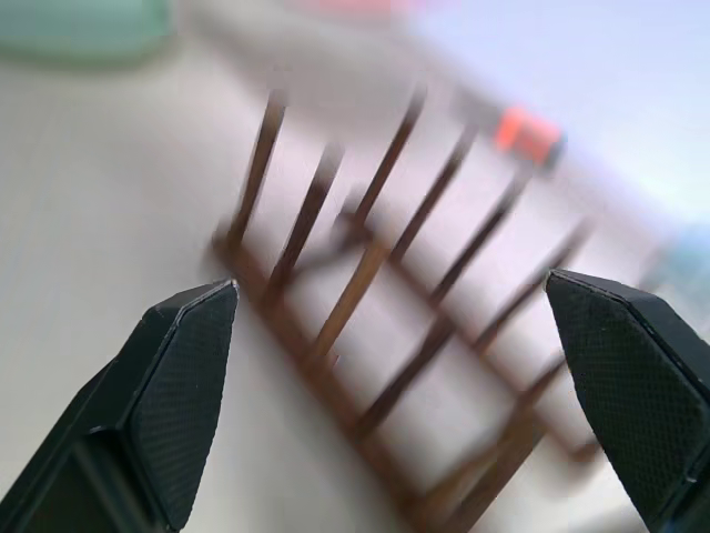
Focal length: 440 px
camera range to pixel (693, 423): 6cm
camera range to pixel (277, 510): 16cm
camera range to pixel (194, 383): 8cm
camera range to pixel (352, 516): 16cm
camera range to pixel (237, 505): 15cm
camera range to pixel (438, 443): 19cm
depth of pixel (601, 422): 8cm
